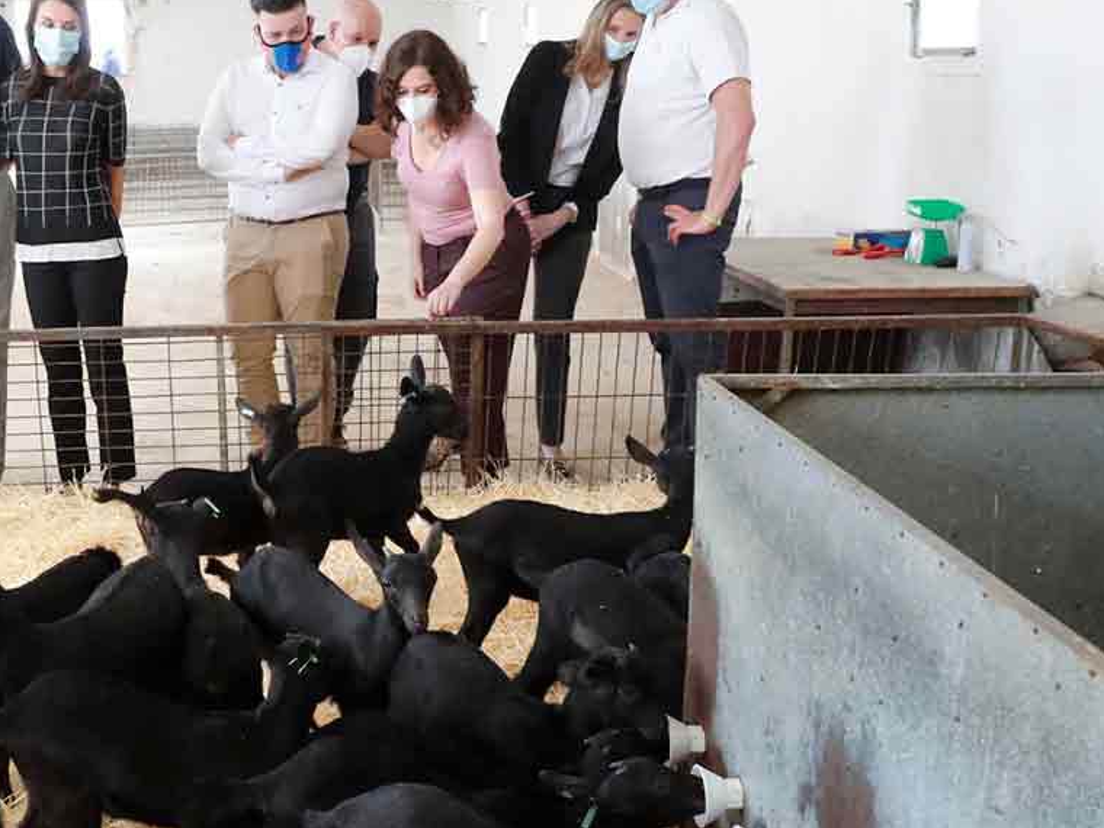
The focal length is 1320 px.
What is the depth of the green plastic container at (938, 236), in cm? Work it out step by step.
Edges: (936, 196), (936, 267)
Real span ≈ 26.1 cm
Apparent span = 267 - 196 = 71 px
Distance = focal length × real span / apparent span = 1320 × 26.1 / 71 = 485.2 cm
